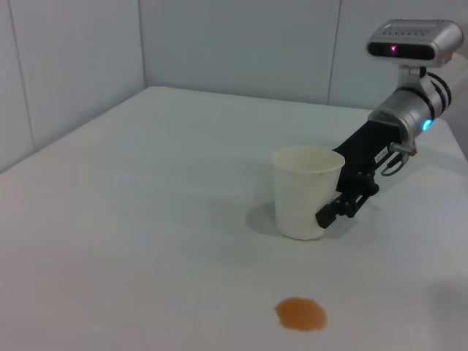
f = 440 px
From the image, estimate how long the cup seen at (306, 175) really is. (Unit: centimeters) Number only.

10

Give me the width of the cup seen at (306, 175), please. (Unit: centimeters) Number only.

6

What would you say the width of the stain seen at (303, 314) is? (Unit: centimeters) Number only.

4

